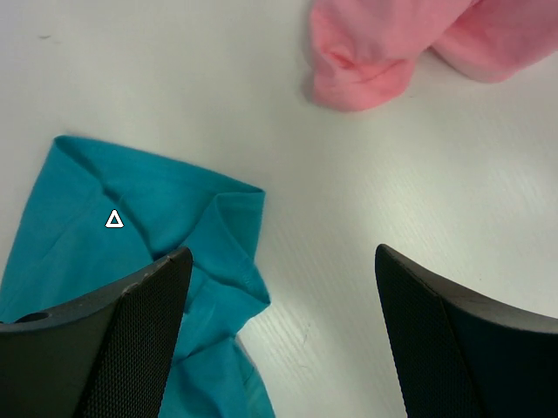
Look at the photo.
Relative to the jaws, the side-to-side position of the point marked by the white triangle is 0.136 m left.
